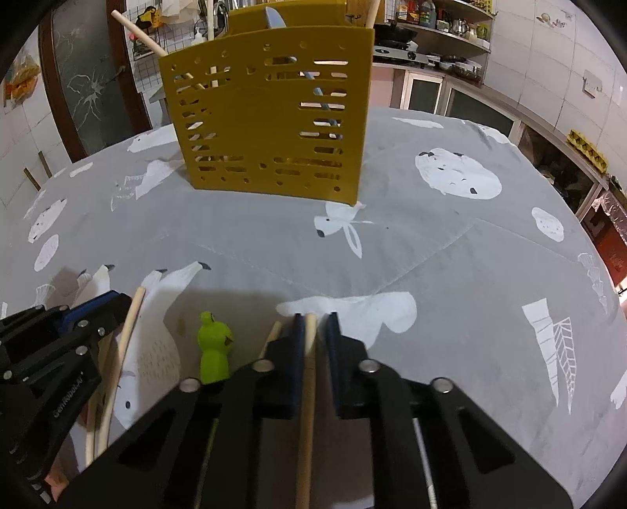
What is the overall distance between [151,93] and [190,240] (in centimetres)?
148.2

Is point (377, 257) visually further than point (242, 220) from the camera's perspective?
No

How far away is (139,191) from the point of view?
203 millimetres

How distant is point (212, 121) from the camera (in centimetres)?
14.6

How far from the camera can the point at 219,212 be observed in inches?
6.99

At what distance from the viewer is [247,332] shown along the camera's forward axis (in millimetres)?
121

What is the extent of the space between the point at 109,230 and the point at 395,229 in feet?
0.846

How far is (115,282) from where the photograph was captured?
0.138 metres

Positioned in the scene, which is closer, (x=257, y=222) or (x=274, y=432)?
(x=274, y=432)

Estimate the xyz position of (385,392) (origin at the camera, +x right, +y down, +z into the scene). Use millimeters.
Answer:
(22, 42, 64)

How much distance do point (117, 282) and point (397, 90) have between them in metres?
1.415

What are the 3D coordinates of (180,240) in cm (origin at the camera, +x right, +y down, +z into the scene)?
(-10.0, -1.2, 16.1)

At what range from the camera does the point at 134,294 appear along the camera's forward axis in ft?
0.433

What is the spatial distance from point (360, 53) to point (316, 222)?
11.3 centimetres

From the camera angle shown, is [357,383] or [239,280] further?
[239,280]

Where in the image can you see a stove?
(399, 55)

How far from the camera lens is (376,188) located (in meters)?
0.191

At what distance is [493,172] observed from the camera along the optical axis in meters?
0.223
